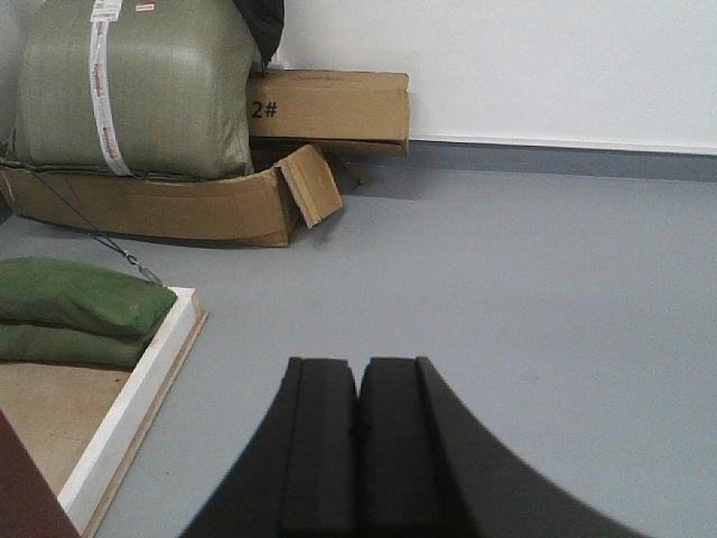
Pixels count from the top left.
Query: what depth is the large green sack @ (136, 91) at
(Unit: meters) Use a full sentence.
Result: The estimated depth of the large green sack @ (136, 91) from the camera is 1.45 metres.
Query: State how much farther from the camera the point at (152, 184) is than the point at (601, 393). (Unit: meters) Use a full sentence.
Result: The extra depth of the point at (152, 184) over the point at (601, 393) is 0.31 metres.
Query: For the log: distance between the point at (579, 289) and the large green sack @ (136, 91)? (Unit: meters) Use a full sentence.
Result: The 3D distance between the point at (579, 289) and the large green sack @ (136, 91) comes to 1.30 metres.
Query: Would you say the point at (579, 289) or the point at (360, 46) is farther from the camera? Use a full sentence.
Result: Looking at the point at (579, 289) and the point at (360, 46), the one further back is the point at (360, 46).
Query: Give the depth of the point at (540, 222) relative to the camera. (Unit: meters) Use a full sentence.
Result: The estimated depth of the point at (540, 222) from the camera is 1.79 metres.
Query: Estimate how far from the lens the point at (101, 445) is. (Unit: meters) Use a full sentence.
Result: The distance from the camera to the point at (101, 445) is 1.05 metres.
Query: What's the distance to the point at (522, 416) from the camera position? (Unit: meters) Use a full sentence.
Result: Looking through the camera, the point at (522, 416) is about 1.20 metres away.
